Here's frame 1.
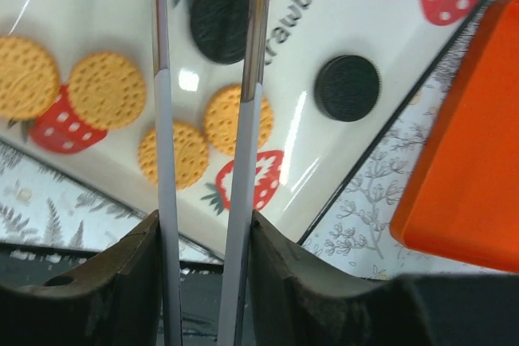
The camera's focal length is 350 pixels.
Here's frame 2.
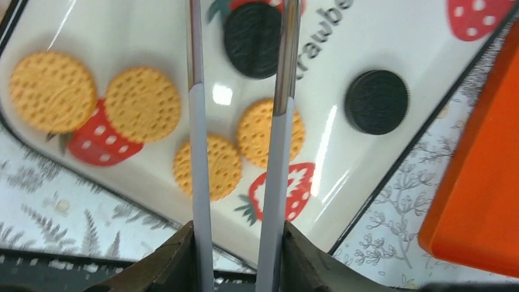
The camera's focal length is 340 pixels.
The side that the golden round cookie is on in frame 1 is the left.
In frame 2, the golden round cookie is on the left.
